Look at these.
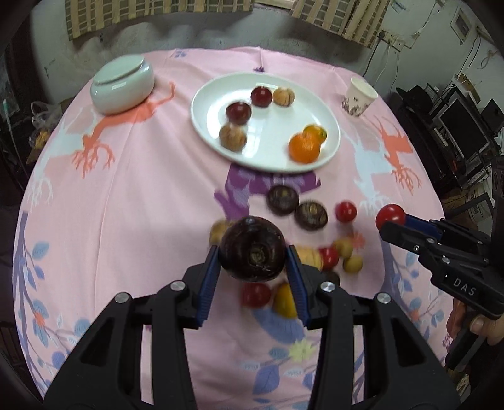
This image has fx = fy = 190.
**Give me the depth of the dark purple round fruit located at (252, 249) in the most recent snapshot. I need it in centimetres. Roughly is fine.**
11 cm

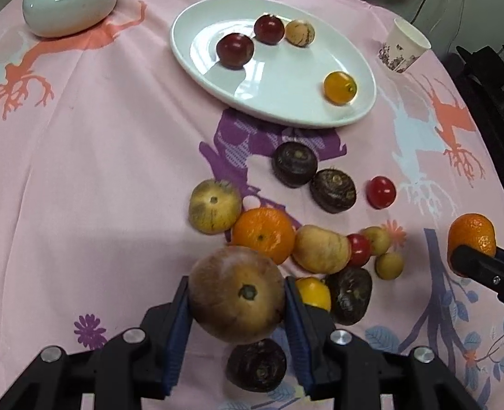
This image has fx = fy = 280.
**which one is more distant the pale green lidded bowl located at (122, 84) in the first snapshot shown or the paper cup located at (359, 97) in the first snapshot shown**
The paper cup

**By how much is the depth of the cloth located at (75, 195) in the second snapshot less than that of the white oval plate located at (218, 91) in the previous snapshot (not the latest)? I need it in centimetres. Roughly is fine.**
12 cm

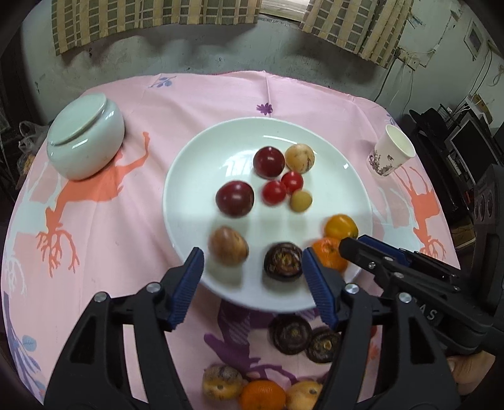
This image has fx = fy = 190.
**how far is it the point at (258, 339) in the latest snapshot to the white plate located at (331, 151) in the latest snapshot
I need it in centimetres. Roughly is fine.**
27 cm

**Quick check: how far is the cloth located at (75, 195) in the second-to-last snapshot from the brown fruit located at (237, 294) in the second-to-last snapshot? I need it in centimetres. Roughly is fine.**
18 cm

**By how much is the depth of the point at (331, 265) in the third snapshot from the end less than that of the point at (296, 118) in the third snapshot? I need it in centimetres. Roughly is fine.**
11 cm

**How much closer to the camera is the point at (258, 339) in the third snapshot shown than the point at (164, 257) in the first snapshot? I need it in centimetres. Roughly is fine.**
4 cm

